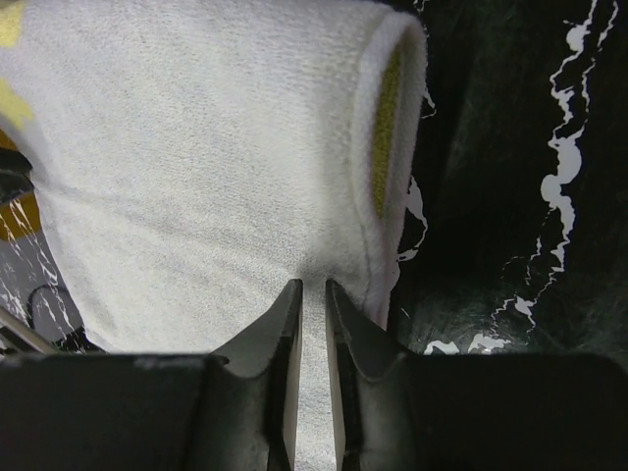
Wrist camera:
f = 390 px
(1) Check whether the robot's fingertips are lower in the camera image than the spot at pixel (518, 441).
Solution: no
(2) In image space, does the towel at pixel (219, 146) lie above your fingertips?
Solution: yes
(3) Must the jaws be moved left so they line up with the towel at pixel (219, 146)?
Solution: yes
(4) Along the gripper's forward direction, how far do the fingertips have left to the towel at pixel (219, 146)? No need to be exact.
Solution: about 4 centimetres
